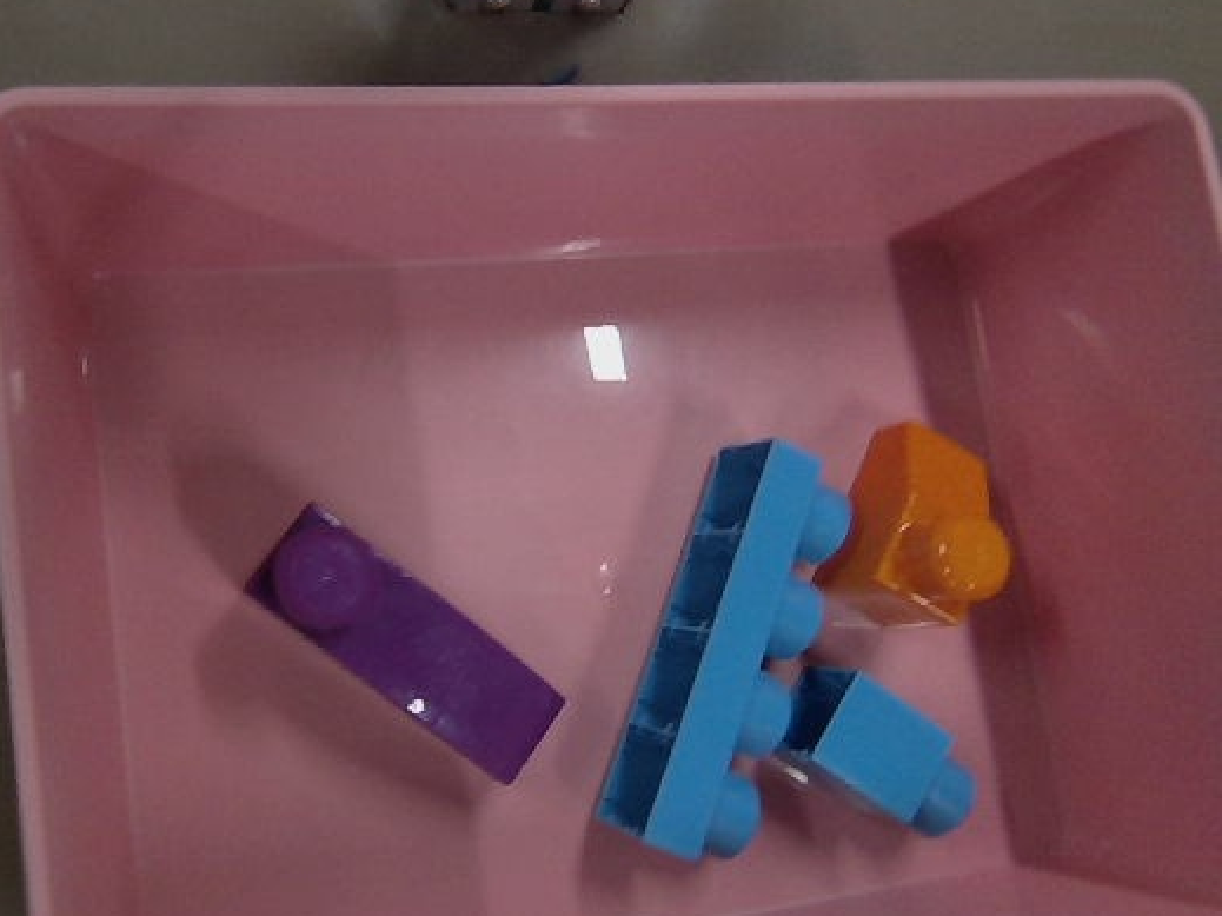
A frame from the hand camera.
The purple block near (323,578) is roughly 3.0 cm across.
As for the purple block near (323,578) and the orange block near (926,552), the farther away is the orange block.
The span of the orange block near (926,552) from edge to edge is 5.5 cm.
